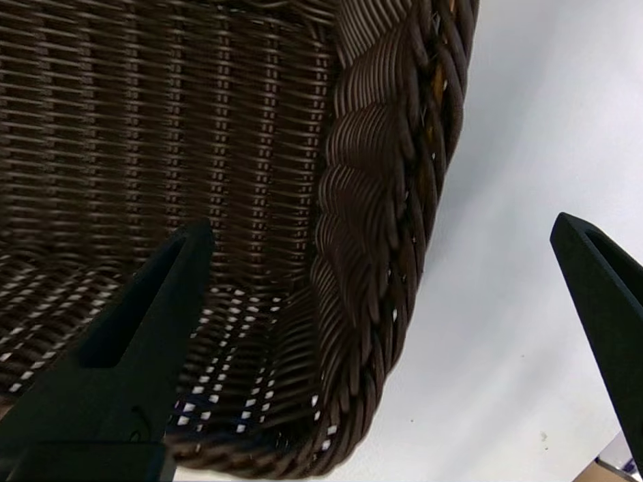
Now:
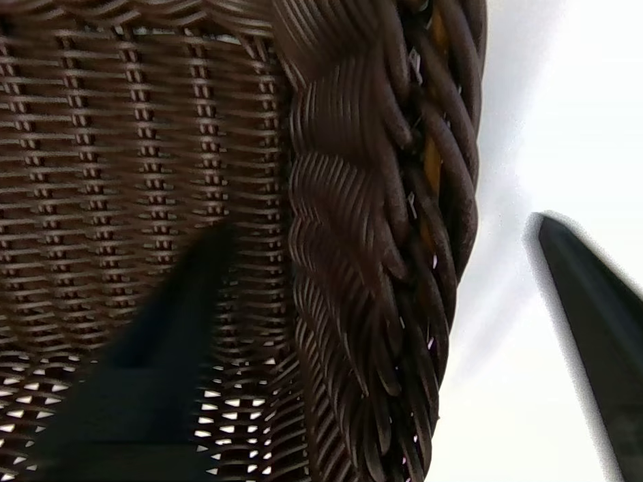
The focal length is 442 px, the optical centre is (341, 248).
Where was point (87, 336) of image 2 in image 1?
[136, 254]
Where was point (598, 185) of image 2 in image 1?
[576, 195]
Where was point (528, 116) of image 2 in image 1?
[522, 129]
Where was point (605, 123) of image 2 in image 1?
[585, 143]
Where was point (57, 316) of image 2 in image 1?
[115, 233]
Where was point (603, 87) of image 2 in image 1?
[586, 113]
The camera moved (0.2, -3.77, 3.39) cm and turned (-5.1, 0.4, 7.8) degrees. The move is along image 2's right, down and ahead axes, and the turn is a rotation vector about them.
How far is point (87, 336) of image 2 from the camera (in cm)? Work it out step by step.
Same point in image 1: (136, 254)
Lens distortion: small
Without the rotation = (136, 254) rotated by (5.1, -0.4, -7.8) degrees = (132, 243)
Disparity in y = 243 − 336 = -93 px
Pixels from centre = 243 − 248 = -5 px
Depth = (focal length × move down − pixels from centre × move ahead) ÷ disparity = (442 × (-3.77) − (-5) × 3.39) ÷ (-93) = (-1666.34 − (-16.95)) ÷ (-93) = -1649.39 ÷ (-93) = 17.7 cm
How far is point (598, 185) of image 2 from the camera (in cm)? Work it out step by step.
Same point in image 1: (576, 195)
Lens distortion: small
Without the rotation = (576, 195) rotated by (5.1, -0.4, -7.8) degrees = (564, 123)
Disparity in y = 123 − 185 = -62 px
Pixels from centre = 123 − 248 = -125 px
Depth = (focal length × move down − pixels from centre × move ahead) ÷ disparity = (442 × (-3.77) − (-125) × 3.39) ÷ (-62) = (-1666.34 − (-423.75)) ÷ (-62) = -1242.59 ÷ (-62) = 20.0 cm
